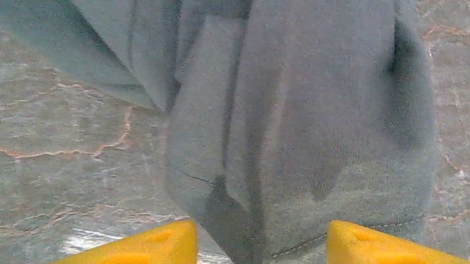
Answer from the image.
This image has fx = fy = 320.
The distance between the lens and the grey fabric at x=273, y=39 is 4.0 inches.
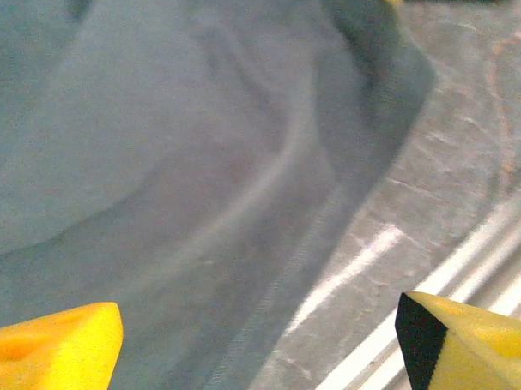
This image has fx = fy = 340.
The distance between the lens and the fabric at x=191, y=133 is 7.2 inches.
